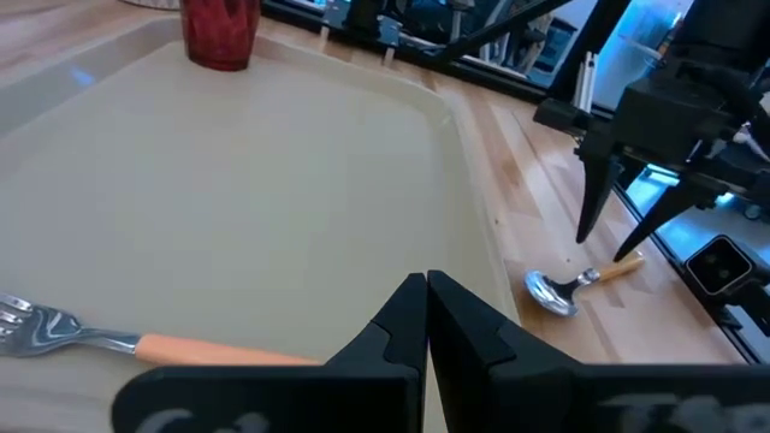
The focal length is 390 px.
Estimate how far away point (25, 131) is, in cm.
25.8
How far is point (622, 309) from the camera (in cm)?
31.7
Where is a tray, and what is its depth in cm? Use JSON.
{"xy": [231, 202], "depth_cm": 26.9}
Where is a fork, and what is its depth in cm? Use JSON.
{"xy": [41, 328], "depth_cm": 16.9}
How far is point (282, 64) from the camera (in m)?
0.48
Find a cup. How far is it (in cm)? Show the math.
Location: (220, 22)
Endpoints: (183, 35), (254, 35)
Span in pixels = 254 - 183 = 71 px
True span ≈ 7.0 cm
Depth = focal length * true span / span in pixels = 390 * 7.0 / 71 = 38.5 cm
